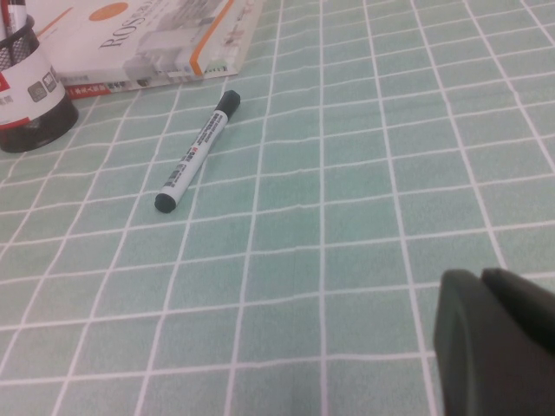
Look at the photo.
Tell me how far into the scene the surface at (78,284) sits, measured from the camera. About 13.4 in.
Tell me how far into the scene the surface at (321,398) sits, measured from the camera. About 9.6 in.
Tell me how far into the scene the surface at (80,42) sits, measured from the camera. About 23.4 in.
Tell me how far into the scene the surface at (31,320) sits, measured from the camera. About 12.8 in.
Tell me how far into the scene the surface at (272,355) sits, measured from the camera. About 10.5 in.
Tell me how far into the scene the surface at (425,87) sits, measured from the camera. About 16.6 in.
